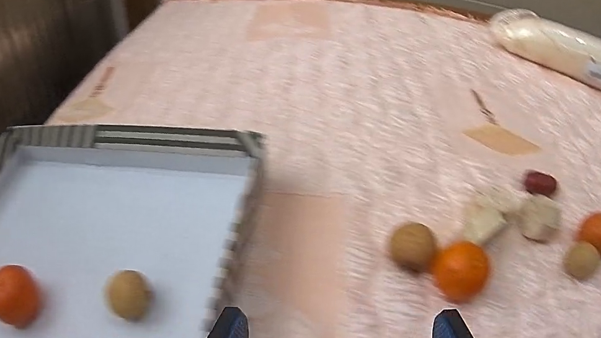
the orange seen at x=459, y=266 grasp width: 3 cm.
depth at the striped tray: 22 cm.
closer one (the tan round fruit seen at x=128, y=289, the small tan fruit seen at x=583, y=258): The tan round fruit.
